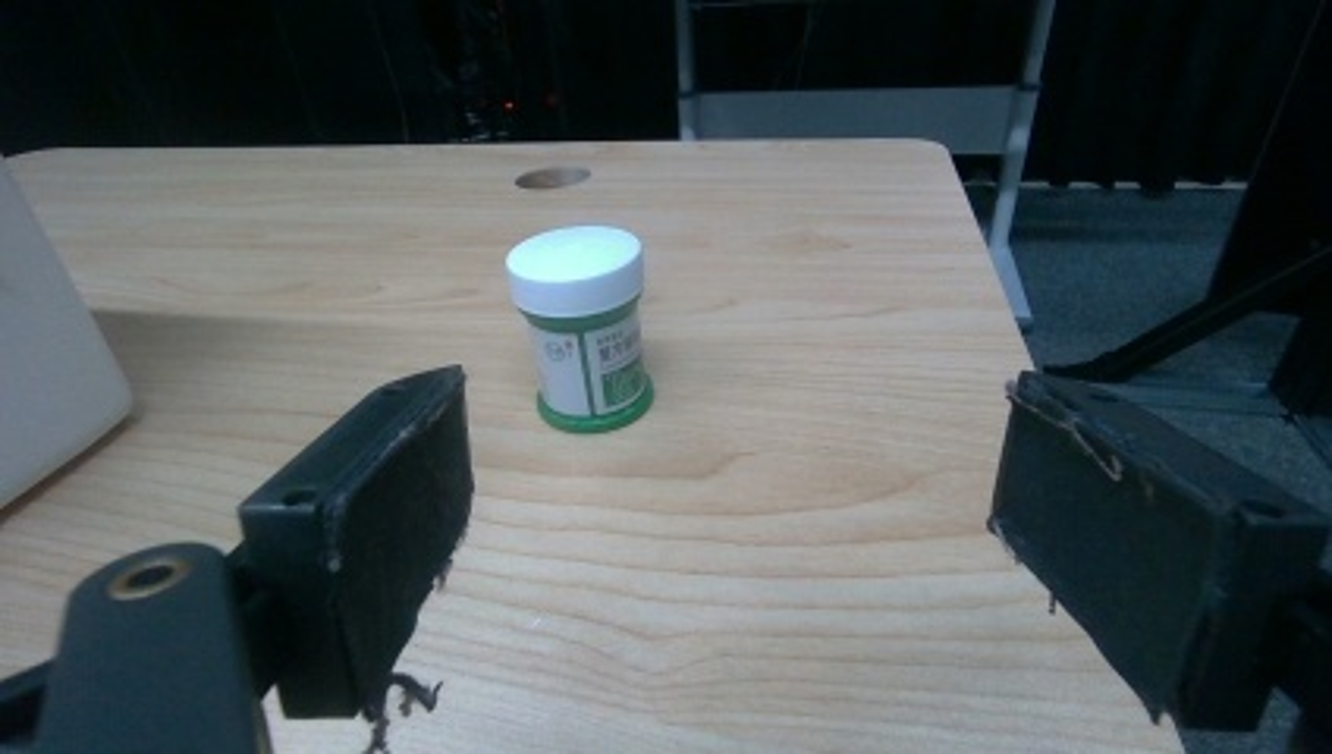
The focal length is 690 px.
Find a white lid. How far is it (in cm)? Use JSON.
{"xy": [576, 265], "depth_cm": 19.5}
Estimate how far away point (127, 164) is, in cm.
55.6
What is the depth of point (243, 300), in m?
0.322
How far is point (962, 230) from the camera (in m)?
0.331
